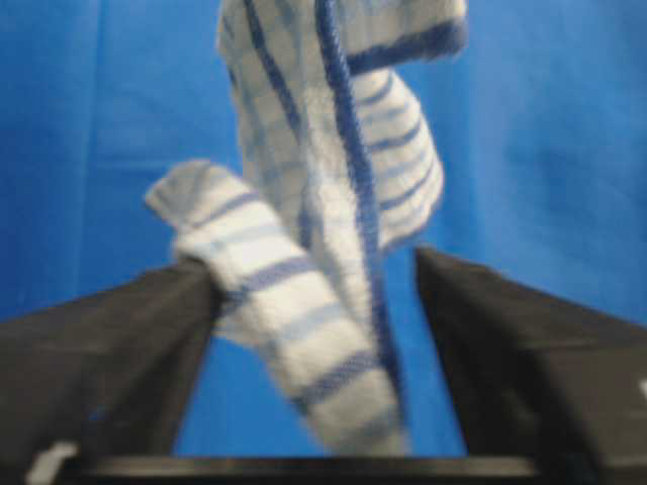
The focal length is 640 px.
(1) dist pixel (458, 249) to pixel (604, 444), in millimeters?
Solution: approx 445 millimeters
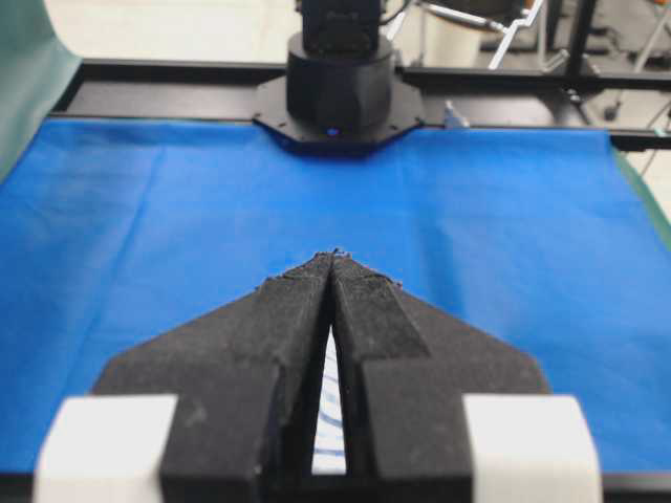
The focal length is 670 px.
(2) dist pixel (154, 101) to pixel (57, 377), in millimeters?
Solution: approx 741 millimeters
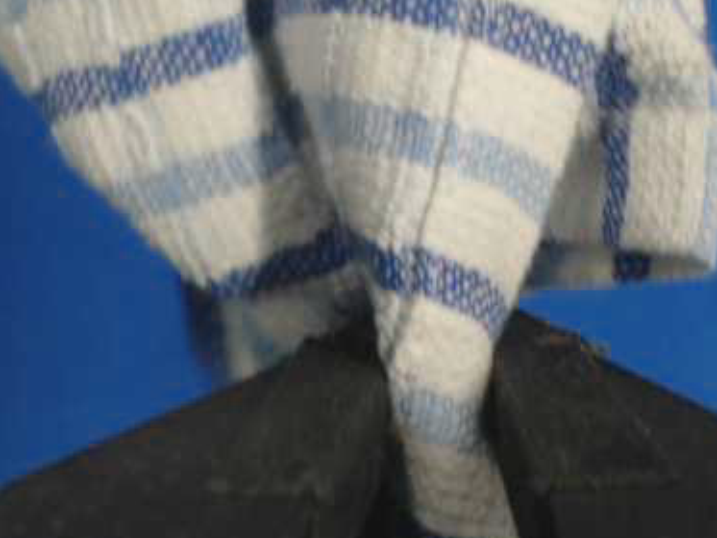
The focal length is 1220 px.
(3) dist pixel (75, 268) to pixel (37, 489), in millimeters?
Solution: approx 204 millimeters
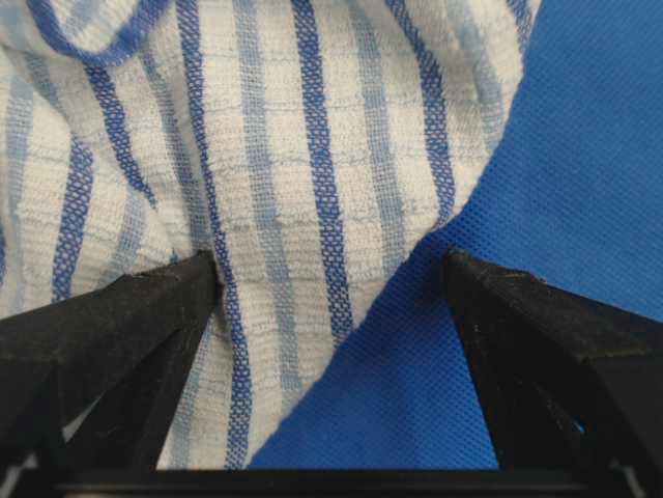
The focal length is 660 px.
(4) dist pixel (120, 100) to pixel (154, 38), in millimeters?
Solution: approx 16 millimeters
